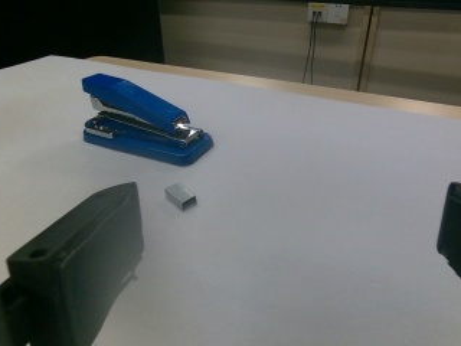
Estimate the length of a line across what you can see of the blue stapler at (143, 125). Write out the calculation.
Real span ≈ 5.8 cm
Endpoints: (136, 154), (152, 94)
Span in pixels = √((152 − 136)² + (154 − 94)²) = 62 px
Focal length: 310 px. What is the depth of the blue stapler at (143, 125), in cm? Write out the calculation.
Distance from the camera = focal length × real span / span in pixels = 310 × 5.8 / 62 = 29.0 cm
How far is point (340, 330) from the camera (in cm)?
15.6
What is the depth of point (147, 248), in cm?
20.0
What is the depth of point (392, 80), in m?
1.379
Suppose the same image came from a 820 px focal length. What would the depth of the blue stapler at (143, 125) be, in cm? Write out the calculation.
Distance from the camera = focal length × real span / span in pixels = 820 × 5.8 / 62 = 76.7 cm
